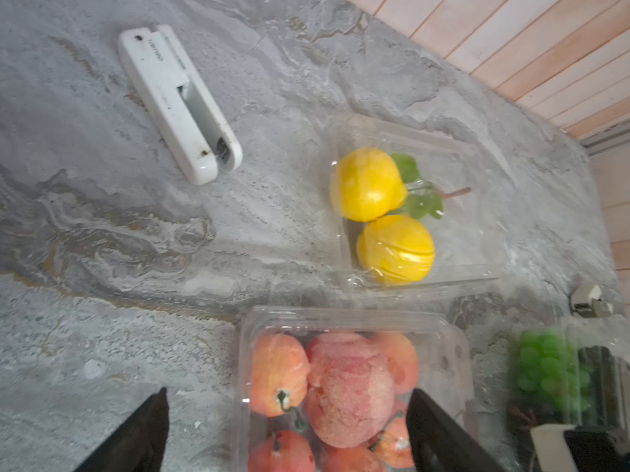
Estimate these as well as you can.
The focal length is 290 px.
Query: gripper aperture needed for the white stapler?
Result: The span of the white stapler from edge to edge is 0.043 m.
